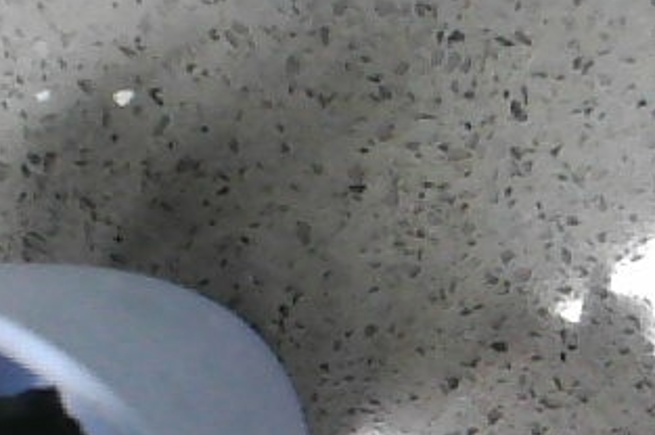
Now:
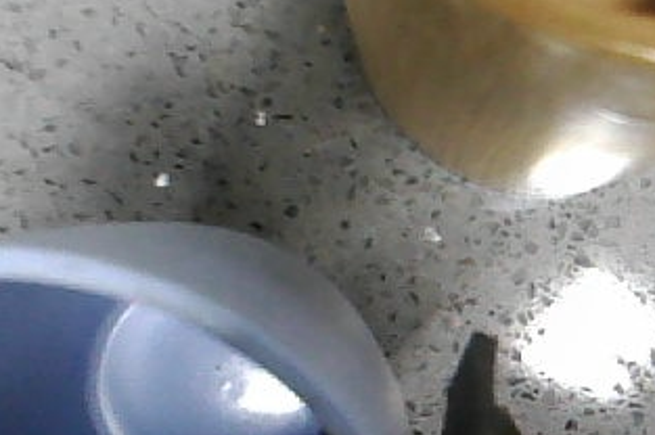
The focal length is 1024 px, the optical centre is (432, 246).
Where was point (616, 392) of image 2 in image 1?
out of view
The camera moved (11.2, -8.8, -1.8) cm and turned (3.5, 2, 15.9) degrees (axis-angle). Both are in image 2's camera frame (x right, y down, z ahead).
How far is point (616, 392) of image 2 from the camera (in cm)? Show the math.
Same point in image 1: out of view, so can't triangulate
Estimated depth ≈ 21.2 cm
